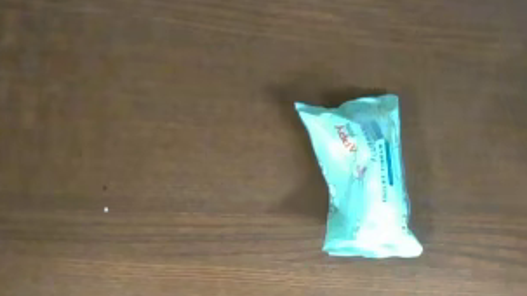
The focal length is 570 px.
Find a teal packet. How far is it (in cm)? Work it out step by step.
Location: (355, 129)
Edge pixels: (347, 104), (372, 257)
Apparent size = sqrt((372 - 347)**2 + (257 - 104)**2) = 155 px
True size ~ 11.2 cm
Depth = focal length * true size / apparent size = 570 * 11.2 / 155 = 41.2 cm
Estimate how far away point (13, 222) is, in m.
0.405
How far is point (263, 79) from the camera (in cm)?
43.4
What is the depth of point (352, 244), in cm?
39.8
